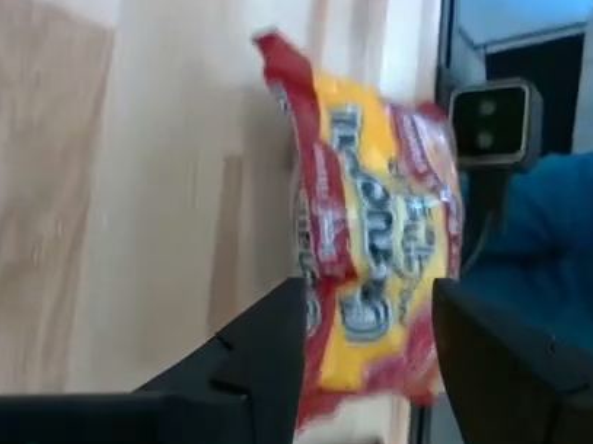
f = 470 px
lens-to-spot at (195, 251) distance:
156 mm
estimated depth of the spot at (233, 37):
165 mm
the spot at (357, 51) distance to camera:
216 mm
the spot at (99, 24) vs the spot at (493, 224) nearer camera:
the spot at (99, 24)
the spot at (105, 41) distance from lens:
133 mm
spatial distance the spot at (105, 41) to the spot at (493, 224):
209 mm
the spot at (2, 45) camera depth:
116 mm
